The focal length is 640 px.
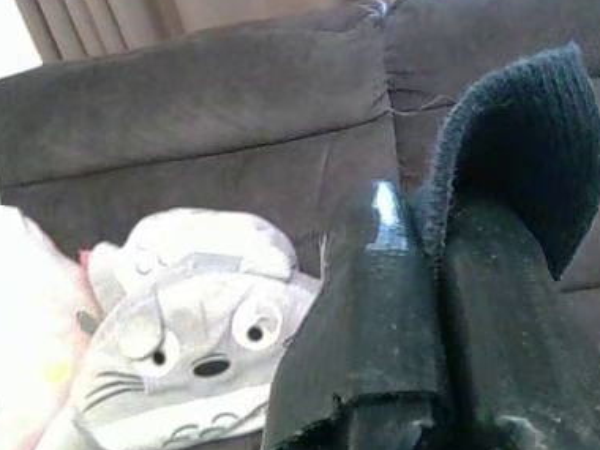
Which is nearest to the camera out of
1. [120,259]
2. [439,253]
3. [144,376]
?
[439,253]

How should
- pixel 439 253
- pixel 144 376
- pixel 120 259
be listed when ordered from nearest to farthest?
pixel 439 253 < pixel 144 376 < pixel 120 259

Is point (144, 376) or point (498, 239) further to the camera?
point (144, 376)

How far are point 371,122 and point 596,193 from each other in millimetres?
957

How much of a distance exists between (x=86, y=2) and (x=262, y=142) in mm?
651

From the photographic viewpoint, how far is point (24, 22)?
151.1 cm

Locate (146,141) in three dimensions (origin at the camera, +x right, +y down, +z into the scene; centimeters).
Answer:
(-27.1, -14.7, 116.7)

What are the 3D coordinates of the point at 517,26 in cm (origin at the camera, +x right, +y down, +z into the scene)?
(31.3, -28.6, 91.2)

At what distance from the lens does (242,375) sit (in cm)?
76.4

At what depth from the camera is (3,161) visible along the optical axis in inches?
52.23

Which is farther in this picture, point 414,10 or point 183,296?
point 414,10

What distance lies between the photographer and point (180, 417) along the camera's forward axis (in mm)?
776

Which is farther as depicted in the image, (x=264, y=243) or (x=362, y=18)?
(x=362, y=18)

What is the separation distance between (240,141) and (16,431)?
1.808 feet

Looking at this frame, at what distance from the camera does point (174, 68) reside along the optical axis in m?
1.14

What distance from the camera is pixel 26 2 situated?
58.92 inches

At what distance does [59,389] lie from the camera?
84.6 centimetres

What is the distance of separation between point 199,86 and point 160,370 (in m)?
0.54

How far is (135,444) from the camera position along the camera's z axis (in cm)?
79.4

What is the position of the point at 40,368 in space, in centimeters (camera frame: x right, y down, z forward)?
(-33.4, 18.6, 84.7)

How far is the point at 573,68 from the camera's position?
0.08 metres

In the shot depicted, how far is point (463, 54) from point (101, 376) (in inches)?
26.52

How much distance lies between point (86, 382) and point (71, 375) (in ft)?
0.22
